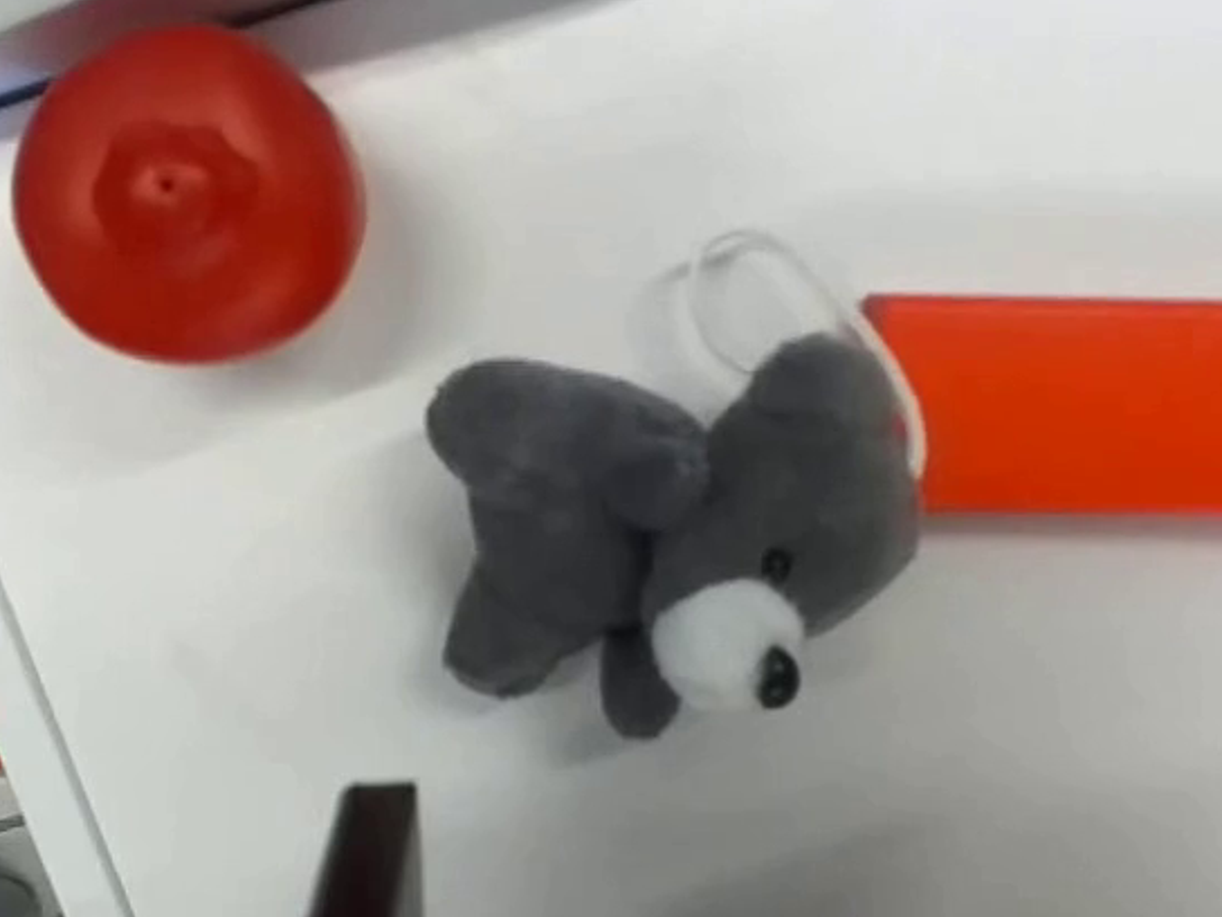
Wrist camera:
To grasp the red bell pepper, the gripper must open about 3.9 centimeters.
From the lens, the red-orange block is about 22.4 centimeters away.
